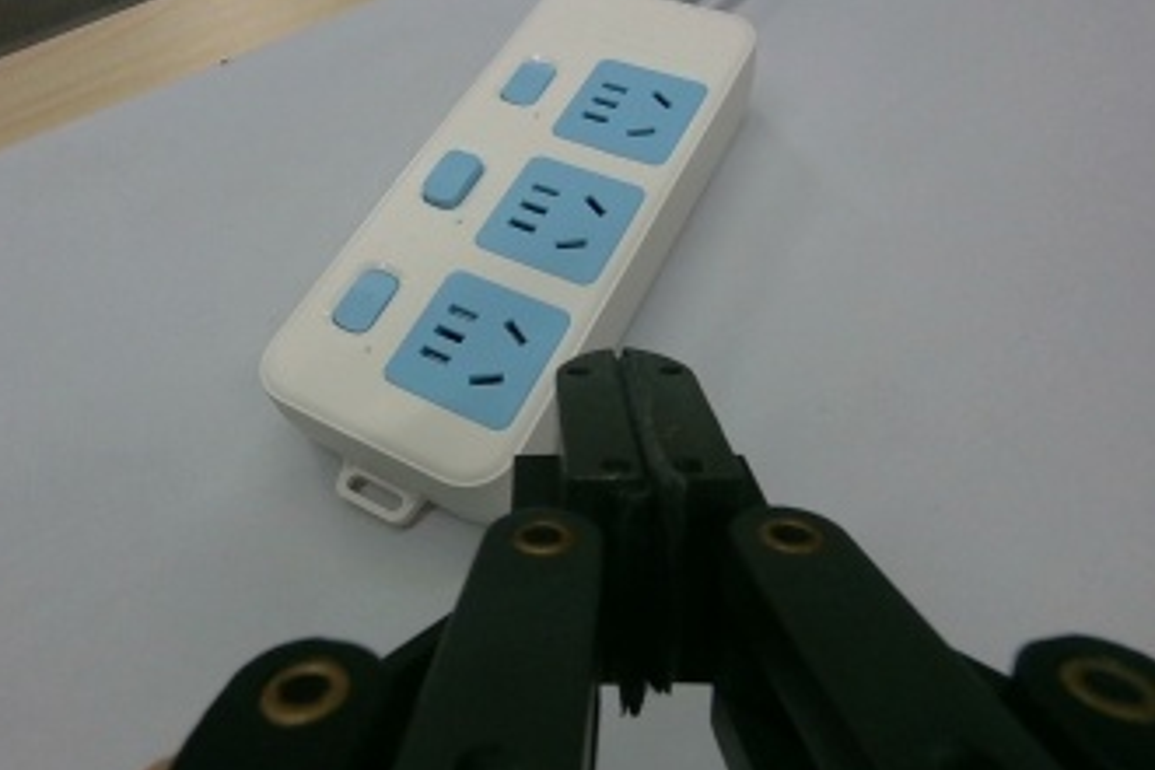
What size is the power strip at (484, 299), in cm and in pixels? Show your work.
Real span ~ 17.4 cm
Endpoints: (340, 488), (704, 13)
Span in pixels = sqrt((704 - 340)**2 + (488 - 13)**2) = 598 px
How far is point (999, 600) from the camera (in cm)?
16.7
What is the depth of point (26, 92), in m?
0.33
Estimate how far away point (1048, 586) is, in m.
0.17
